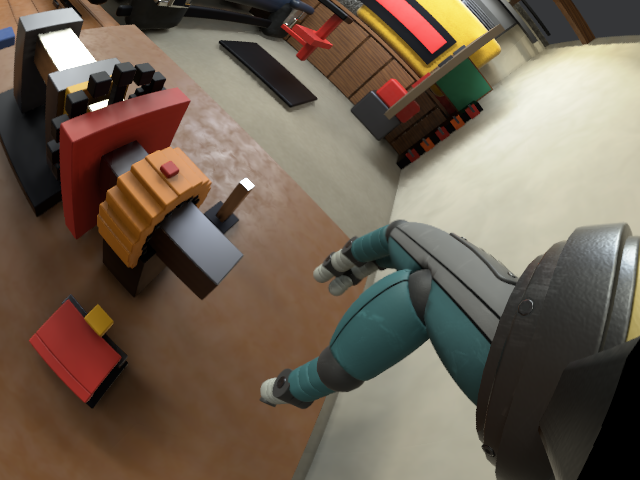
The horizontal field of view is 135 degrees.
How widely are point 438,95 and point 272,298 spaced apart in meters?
4.84

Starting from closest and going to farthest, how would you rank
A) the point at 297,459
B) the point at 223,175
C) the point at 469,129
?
the point at 297,459
the point at 223,175
the point at 469,129

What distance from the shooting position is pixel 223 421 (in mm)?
345

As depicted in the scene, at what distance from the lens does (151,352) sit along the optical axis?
0.33 metres

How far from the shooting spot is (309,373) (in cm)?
9.1

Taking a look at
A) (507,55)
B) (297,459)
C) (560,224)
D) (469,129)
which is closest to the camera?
(297,459)

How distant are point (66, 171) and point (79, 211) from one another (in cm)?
7.6

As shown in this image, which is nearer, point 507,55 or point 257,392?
point 257,392

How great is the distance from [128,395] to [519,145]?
2.83m

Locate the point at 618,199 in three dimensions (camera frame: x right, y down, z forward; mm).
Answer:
(1465, -199, 736)

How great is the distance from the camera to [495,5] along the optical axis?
9.094ft

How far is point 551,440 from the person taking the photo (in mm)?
14

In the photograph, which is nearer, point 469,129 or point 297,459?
point 297,459

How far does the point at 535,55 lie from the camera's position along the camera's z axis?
3220 millimetres

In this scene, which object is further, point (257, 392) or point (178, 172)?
point (257, 392)

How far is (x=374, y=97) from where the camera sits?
3.96m

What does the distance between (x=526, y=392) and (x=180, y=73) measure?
3.139 ft

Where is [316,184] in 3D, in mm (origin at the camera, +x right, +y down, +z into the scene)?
(-31, -496, 2393)

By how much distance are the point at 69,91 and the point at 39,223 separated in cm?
22.7

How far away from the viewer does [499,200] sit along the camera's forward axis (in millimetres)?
1643

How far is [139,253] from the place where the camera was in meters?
0.26

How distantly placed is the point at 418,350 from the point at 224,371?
1.17 m

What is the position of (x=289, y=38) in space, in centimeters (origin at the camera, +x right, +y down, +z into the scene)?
(-57.6, -380.7, 412.9)
